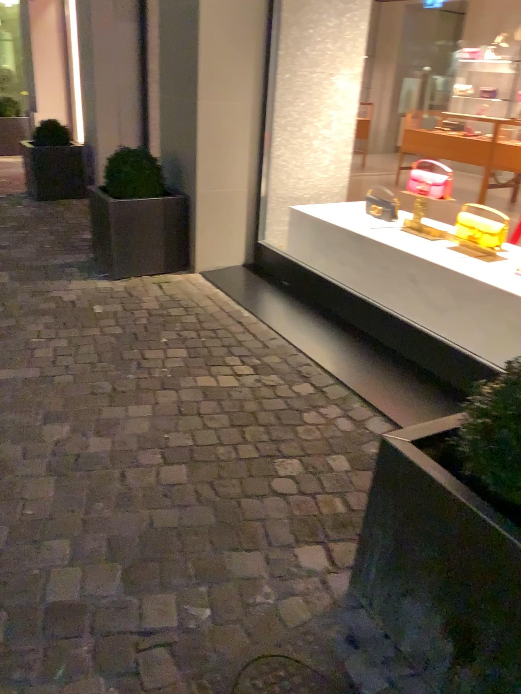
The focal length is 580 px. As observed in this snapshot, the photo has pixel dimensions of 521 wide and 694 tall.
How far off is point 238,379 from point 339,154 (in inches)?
88.5

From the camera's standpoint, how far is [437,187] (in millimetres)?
3285

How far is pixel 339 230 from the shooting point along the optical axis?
11.3 ft

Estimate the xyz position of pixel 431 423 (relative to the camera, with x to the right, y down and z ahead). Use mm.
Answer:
(441, 214, 1474)

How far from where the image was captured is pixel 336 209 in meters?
3.85

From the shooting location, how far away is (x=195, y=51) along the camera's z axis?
3383 mm

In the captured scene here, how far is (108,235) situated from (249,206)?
99 centimetres

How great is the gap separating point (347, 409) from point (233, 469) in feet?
2.12

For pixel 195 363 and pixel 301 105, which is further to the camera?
pixel 301 105

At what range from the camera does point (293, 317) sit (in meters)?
3.29

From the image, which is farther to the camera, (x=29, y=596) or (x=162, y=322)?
(x=162, y=322)

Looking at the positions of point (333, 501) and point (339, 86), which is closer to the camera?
point (333, 501)

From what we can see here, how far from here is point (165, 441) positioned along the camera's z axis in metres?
2.13

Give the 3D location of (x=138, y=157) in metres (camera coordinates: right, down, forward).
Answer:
(-0.80, -1.21, 3.82)

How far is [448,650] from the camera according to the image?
127 cm

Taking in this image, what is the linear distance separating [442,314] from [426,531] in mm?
1748

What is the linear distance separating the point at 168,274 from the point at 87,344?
1211 mm

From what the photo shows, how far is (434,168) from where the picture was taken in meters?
3.33

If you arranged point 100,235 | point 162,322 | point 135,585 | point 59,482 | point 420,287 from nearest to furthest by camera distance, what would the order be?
1. point 135,585
2. point 59,482
3. point 420,287
4. point 162,322
5. point 100,235

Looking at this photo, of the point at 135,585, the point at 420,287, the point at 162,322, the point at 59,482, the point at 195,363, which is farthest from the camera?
the point at 162,322

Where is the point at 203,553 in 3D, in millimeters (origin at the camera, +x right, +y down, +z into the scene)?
(-161, 614, 1651)

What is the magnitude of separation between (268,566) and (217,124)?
2846 mm

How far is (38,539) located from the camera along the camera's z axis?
164 centimetres
